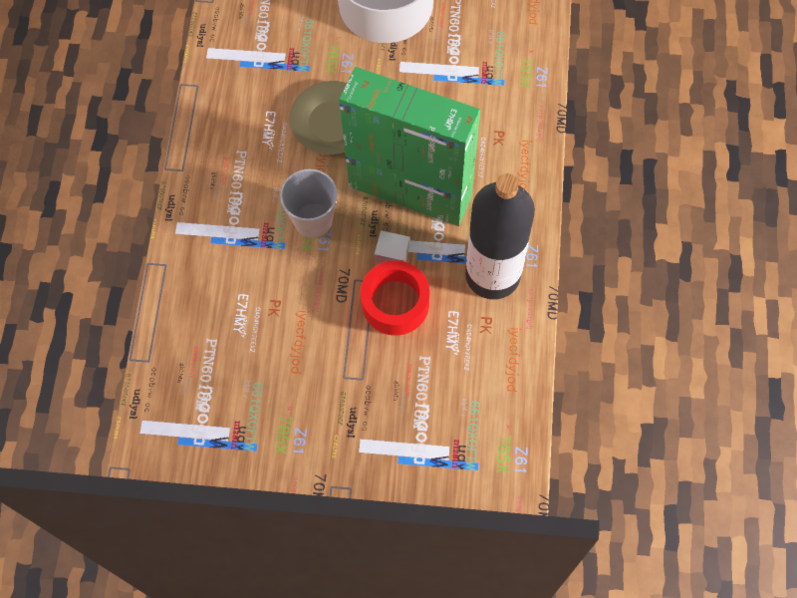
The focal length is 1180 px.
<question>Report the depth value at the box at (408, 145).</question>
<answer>Approx. 1.72 m.</answer>
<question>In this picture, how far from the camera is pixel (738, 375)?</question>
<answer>Approx. 2.63 m.</answer>
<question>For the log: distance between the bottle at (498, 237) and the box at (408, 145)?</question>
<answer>Approx. 0.20 m.</answer>
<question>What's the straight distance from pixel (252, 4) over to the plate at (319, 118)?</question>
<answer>Approx. 0.26 m.</answer>
